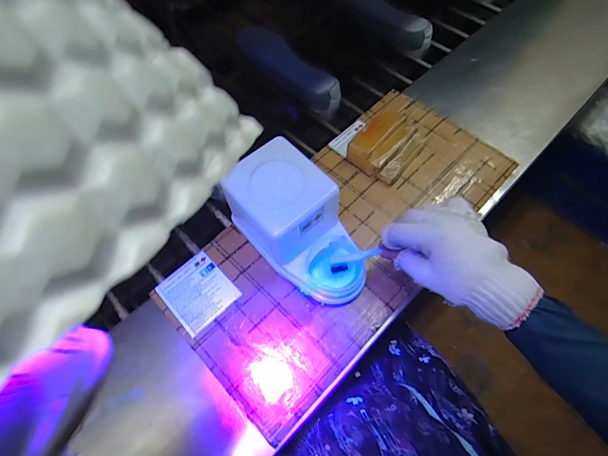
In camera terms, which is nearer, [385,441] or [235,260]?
[385,441]

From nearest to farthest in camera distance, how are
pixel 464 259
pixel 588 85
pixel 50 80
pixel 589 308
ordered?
pixel 50 80 < pixel 464 259 < pixel 588 85 < pixel 589 308

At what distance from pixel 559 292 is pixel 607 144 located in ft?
1.75

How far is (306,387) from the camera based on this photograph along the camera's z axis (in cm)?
36.9

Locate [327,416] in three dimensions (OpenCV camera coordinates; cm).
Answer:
(2.8, 22.5, 40.2)

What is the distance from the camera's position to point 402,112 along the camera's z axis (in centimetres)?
54.6

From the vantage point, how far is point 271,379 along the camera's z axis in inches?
14.74

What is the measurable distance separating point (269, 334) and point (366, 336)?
0.374 ft

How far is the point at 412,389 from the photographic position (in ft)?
1.40

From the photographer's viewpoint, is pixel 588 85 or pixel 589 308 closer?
pixel 588 85

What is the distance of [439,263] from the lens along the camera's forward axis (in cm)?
31.8

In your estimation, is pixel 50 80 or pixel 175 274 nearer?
pixel 50 80

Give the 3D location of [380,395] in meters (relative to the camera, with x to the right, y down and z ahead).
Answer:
(0.095, 0.207, 0.417)

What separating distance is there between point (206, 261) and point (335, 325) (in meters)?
0.18

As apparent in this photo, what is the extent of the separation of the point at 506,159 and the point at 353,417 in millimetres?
421

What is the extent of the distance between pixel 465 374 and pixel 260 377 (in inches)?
39.97

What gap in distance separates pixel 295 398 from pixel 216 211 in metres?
0.30

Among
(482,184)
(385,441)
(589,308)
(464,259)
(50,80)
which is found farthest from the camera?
(589,308)

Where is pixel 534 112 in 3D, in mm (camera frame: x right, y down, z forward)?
(369, -185, 540)

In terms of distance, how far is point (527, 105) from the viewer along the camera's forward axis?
55.0 cm

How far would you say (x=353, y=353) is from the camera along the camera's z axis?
0.39 metres

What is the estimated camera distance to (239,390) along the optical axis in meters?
0.37

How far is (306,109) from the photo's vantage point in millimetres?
665
